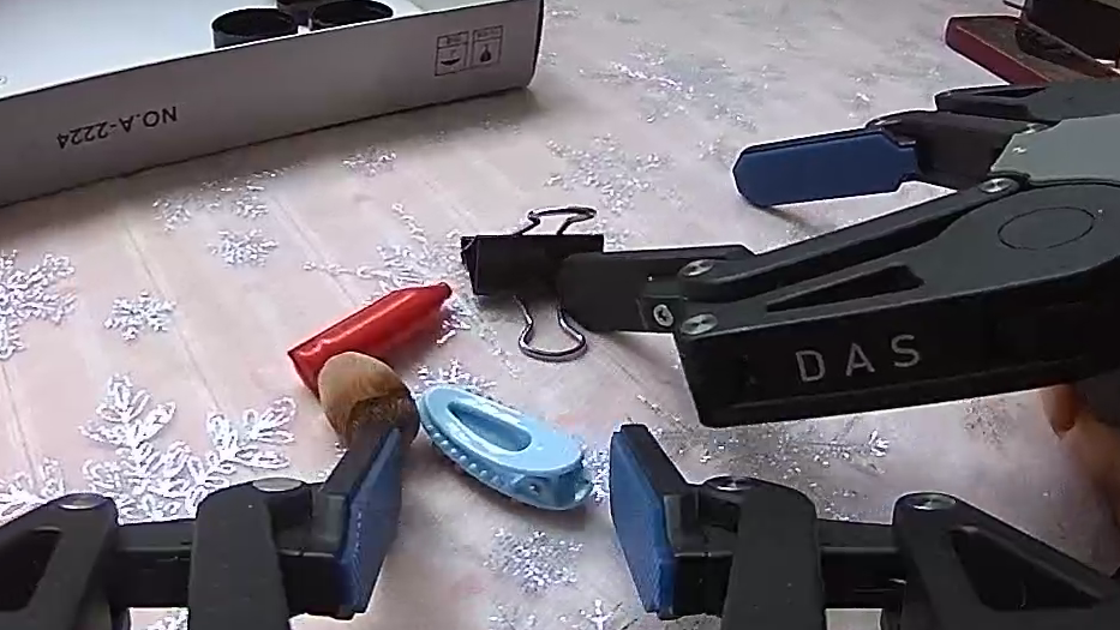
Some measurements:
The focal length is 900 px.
Which has the lower depth value, the red cap or the white cardboard tray? Format: JSON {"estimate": "red cap"}
How far is it from the light blue clip at (x=503, y=442) over to the black binder clip at (x=527, y=259)? Measure in millimeters. No need to be exact. Format: JSON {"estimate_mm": 58}
Straight-line distance, the white cardboard tray at (x=159, y=127) to the brown nut at (x=363, y=388)? Measure in millimeters. No need to be exact. Format: JSON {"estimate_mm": 124}
How long is the light blue clip at (x=503, y=442) in reality? Measure in millimeters. No need to be exact. Format: JSON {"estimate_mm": 37}
